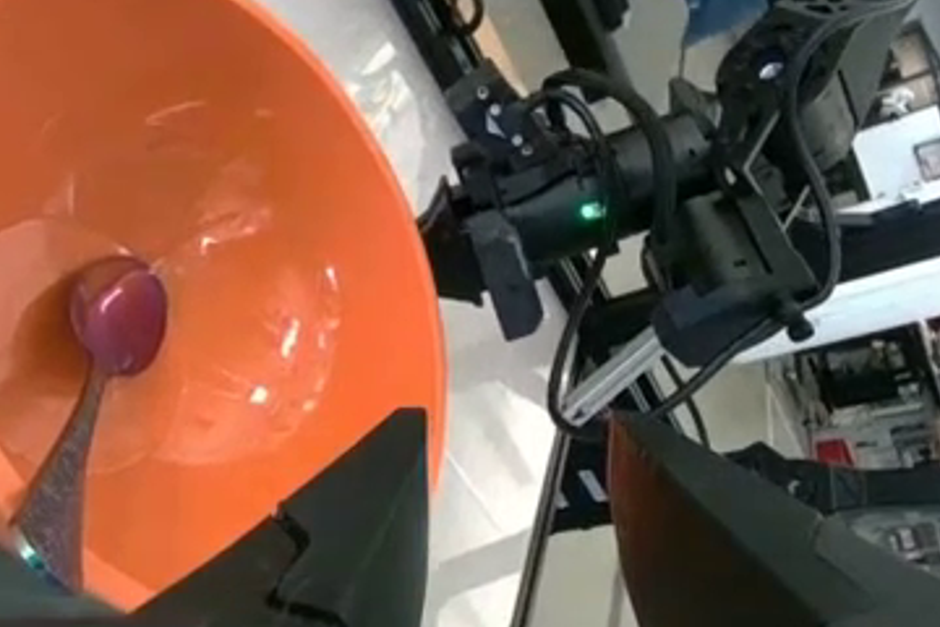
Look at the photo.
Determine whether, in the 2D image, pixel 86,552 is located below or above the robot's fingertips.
below
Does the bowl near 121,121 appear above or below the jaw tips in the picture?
above
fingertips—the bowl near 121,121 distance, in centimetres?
23.9 cm
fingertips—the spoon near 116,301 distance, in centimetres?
23.2 cm
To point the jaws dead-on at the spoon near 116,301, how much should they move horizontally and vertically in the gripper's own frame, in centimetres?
12.9 cm to the left; 4.8 cm down
